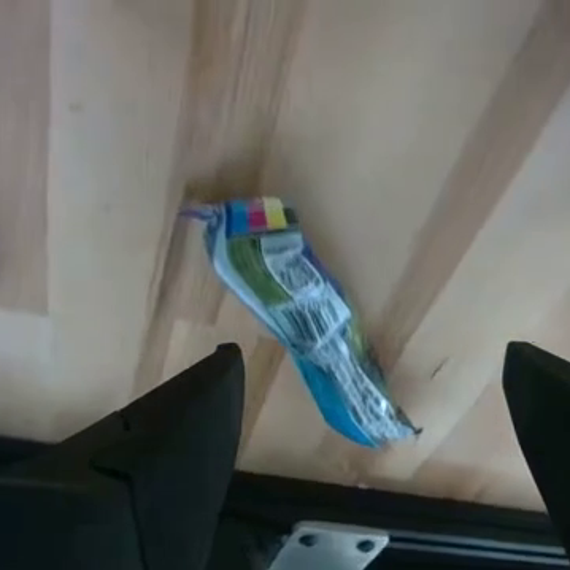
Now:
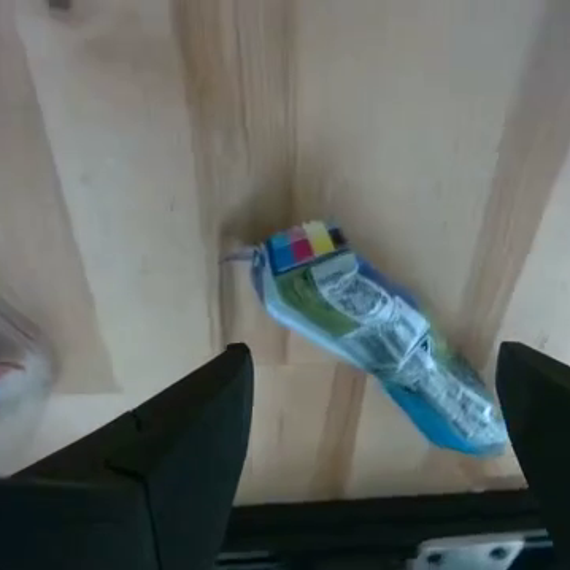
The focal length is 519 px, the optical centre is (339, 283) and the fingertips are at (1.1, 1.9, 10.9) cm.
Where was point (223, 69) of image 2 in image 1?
[227, 48]
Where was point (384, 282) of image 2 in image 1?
[320, 267]
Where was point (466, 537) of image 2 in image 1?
[339, 525]
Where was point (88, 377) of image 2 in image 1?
[21, 293]
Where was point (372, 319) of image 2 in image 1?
[302, 297]
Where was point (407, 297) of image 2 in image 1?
[337, 285]
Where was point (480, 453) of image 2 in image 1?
[369, 444]
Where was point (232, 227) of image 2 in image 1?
[197, 187]
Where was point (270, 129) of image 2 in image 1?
[254, 111]
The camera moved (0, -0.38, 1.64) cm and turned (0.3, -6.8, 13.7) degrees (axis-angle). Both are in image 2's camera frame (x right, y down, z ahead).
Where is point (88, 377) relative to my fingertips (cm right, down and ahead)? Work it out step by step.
In image 1: (21, 293)
Lens distortion: small
With the camera's turn undone = (21, 293) rotated by (-0.3, 6.8, -13.7) degrees = (110, 358)
Shift in x = 110 - 88 = 22 px
Pixels from centre = 110 - 339 = -229 px
Depth = (focal length * move right - pixels from centre * move ahead) / shift = (519 * 0 - (-229) * 1.64) / 22 = (0 - (-375.56)) / 22 = 375.56 / 22 = 17.1 cm
Right of the camera = (x - centre x) * depth / focal length = (88 - 339) * 17.1 / 519 = -8.3 cm
Down from the camera = (y - centre y) * depth / focal length = (377 - 283) * 17.1 / 519 = 3.1 cm
From the fingertips = (right, down, depth) - fingertips = (-8.3, 3.1, 17.1) - (1.1, 1.9, 10.9) = (-9.4, 1.2, 6.2) cm
Is that point where the fingertips would close? no
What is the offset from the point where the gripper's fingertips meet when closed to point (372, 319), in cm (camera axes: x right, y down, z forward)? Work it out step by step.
In image 1: (302, 297)
Lens distortion: small
With the camera's turn undone = (302, 297) rotated by (-0.3, 6.8, -13.7) degrees = (368, 301)
Shift in y = 301 - 319 = -18 px
Pixels from centre = 301 - 283 = 18 px
Depth = (focal length * move down - pixels from centre * move ahead) / shift = (519 * (-0.38) - 18 * 1.64) / (-18) = (-197.22 - 29.52) / (-18) = -226.74 / (-18) = 12.6 cm
Right of the camera = (x - centre x) * depth / focal length = (372 - 339) * 12.6 / 519 = 0.8 cm
Down from the camera = (y - centre y) * depth / focal length = (319 - 283) * 12.6 / 519 = 0.9 cm
From the fingertips = (right, down, depth) - fingertips = (0.8, 0.9, 12.6) - (1.1, 1.9, 10.9) = (-0.3, -1.0, 1.7) cm
Is that point where the fingertips would close? no
